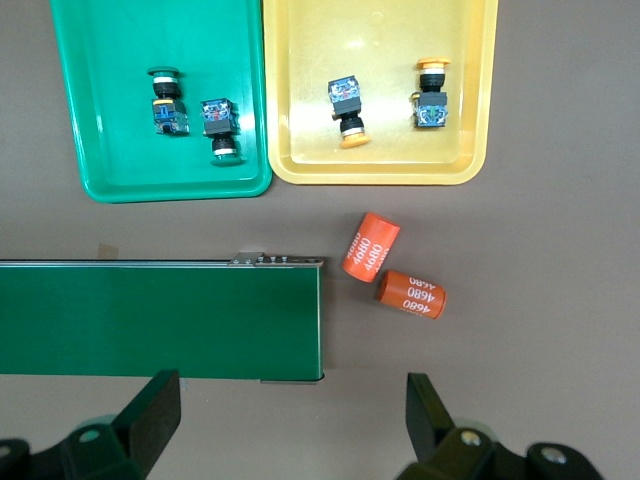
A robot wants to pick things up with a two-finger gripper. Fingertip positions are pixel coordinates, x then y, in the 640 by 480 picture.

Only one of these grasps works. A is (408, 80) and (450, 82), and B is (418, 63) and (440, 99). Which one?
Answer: A

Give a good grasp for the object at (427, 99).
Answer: [[402, 93], [452, 95]]

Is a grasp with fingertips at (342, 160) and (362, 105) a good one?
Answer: No

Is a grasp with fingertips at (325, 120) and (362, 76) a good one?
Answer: Yes

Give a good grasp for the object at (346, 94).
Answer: [[325, 120], [369, 109]]

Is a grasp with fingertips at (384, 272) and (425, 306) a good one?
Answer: No

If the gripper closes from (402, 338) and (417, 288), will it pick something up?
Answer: No

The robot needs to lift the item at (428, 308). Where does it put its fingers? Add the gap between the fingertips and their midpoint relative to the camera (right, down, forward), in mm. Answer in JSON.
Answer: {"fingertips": [[403, 312], [418, 270]], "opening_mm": 62, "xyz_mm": [120, 68, 525]}

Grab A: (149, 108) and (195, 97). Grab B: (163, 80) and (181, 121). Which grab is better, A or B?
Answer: A

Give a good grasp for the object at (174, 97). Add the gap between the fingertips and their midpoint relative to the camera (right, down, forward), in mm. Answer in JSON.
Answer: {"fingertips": [[169, 65], [174, 138]], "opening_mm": 90, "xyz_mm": [-192, -178, 491]}

